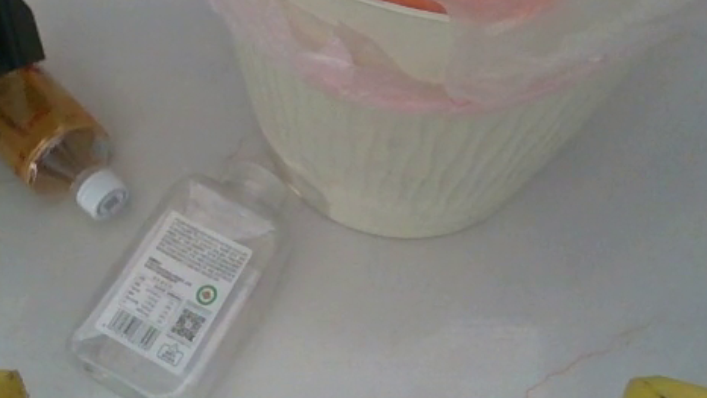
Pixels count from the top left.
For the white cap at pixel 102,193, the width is 3.1 centimetres.
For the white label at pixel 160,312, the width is 5.8 centimetres.
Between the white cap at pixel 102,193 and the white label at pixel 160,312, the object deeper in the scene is the white cap.
